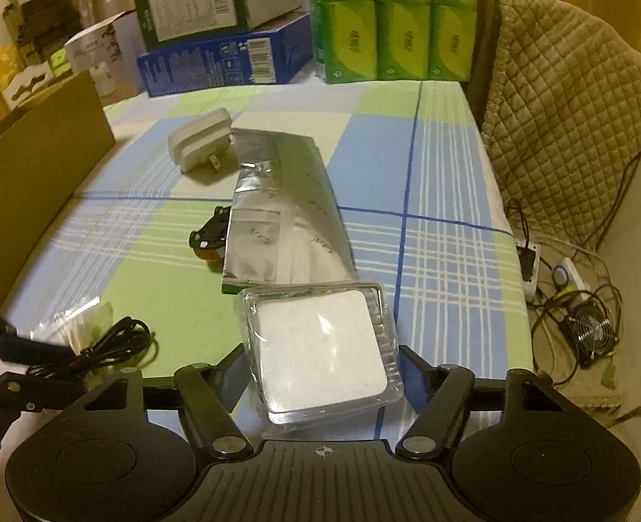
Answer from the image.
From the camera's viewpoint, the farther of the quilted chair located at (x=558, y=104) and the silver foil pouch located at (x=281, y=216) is the quilted chair.
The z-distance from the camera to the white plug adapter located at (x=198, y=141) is 27 centimetres.
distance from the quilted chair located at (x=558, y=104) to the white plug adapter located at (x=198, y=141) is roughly 60 centimetres
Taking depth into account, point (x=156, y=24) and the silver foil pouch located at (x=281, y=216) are 47 centimetres apart.
